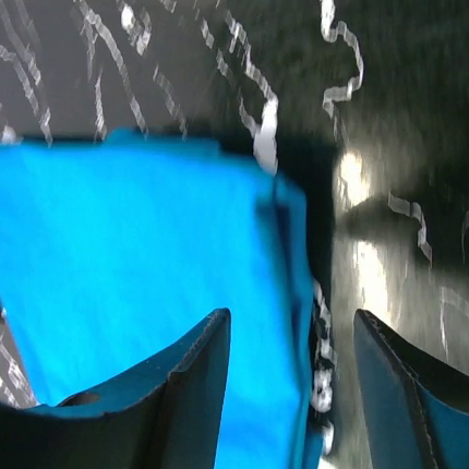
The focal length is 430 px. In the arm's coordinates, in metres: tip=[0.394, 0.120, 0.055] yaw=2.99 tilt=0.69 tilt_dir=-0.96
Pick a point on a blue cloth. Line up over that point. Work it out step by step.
Blue cloth: pixel (118, 240)
Spot straight below the gripper: (339, 276)
Offset right in the image ≈ -0.107 m
Offset up in the image ≈ 0.007 m
Image right, in the arm's axes = (cos(yaw), sin(yaw)) = (cos(2.99), sin(2.99)) = (-0.989, 0.151)
Image up, in the arm's axes = (-sin(yaw), cos(yaw)) = (-0.151, -0.989)
Move = offset right · image right + offset up · image up = -0.107 · (-0.989, 0.151) + 0.007 · (-0.151, -0.989) = (0.105, -0.023) m
Target = tip + move = (0.394, 0.120) + (0.105, -0.023) = (0.499, 0.097) m
Length of the move = √(0.105² + (-0.023)²) = 0.107 m
Lined up before moving (within 0.02 m)? 0.107 ≥ 0.02, so no
